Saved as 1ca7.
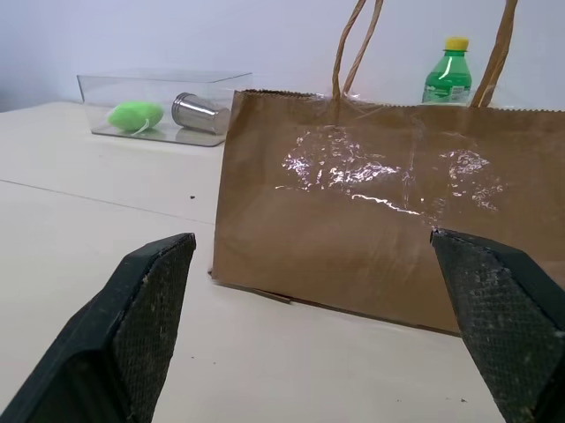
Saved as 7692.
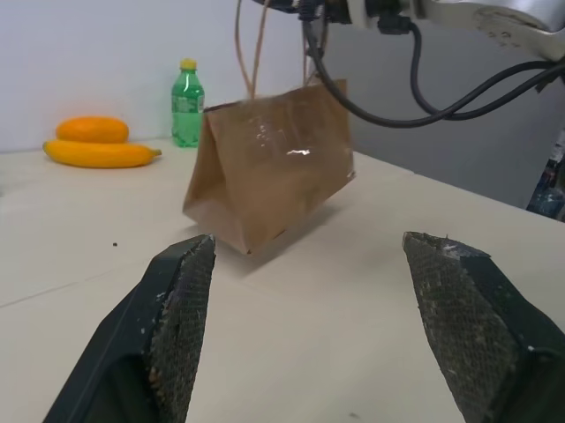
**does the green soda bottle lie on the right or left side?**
left

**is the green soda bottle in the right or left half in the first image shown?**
right

